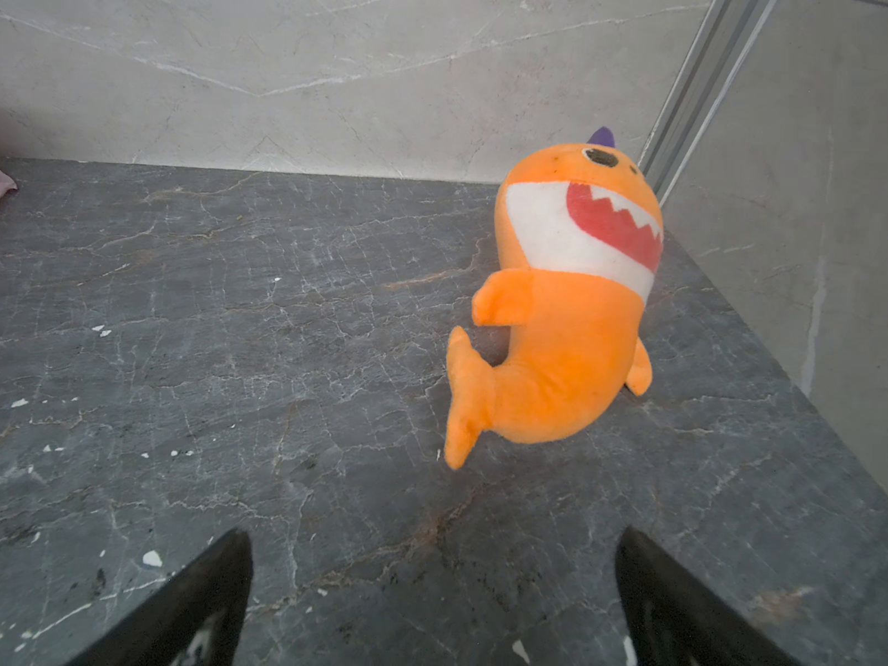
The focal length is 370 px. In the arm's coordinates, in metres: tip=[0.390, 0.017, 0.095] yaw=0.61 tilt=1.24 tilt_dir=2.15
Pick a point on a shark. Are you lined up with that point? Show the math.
Shark: pixel (562, 322)
Going straight down, the gripper lands at: (414, 617)
Error right in the picture ≈ 0.072 m
Error up in the picture ≈ 0.115 m
Picture right, in the arm's axes = (cos(yaw), sin(yaw)) = (cos(0.61), sin(0.61)) = (0.820, 0.573)
Picture up, in the arm's axes = (-sin(yaw), cos(yaw)) = (-0.573, 0.820)
Move = error right · picture right + error up · picture up = 0.072 · (0.820, 0.573) + 0.115 · (-0.573, 0.820) = (-0.007, 0.136) m
Target = tip + move = (0.390, 0.017) + (-0.007, 0.136) = (0.383, 0.153) m
Length of the move = √((-0.007)² + 0.136²) = 0.136 m
Lined up (within 0.02 m)? 0.136 ≥ 0.02, so no
